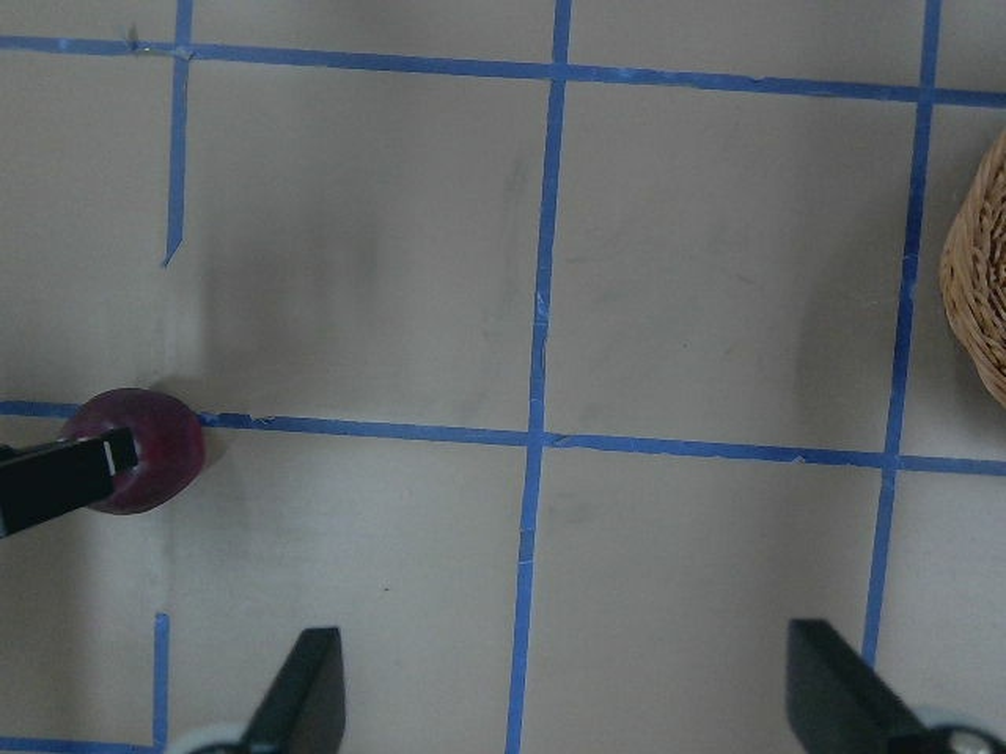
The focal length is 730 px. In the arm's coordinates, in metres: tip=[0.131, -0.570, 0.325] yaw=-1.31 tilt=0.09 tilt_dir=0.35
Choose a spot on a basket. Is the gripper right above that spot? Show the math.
Basket: pixel (972, 263)
Spot straight below the gripper: (530, 455)
Offset right in the picture ≈ 0.243 m
Offset up in the picture ≈ 0.111 m
Picture right, in the arm's axes = (cos(yaw), sin(yaw)) = (cos(-1.31), sin(-1.31)) = (0.258, -0.966)
Picture up, in the arm's axes = (-sin(yaw), cos(yaw)) = (0.966, 0.258)
Move = offset right · picture right + offset up · picture up = 0.243 · (0.258, -0.966) + 0.111 · (0.966, 0.258) = (0.170, -0.206) m
Goal = tip + move = (0.131, -0.570) + (0.170, -0.206) = (0.301, -0.776) m
Length of the move = √(0.170² + (-0.206)²) = 0.267 m
Lined up (within 0.02 m)? 0.267 ≥ 0.02, so no
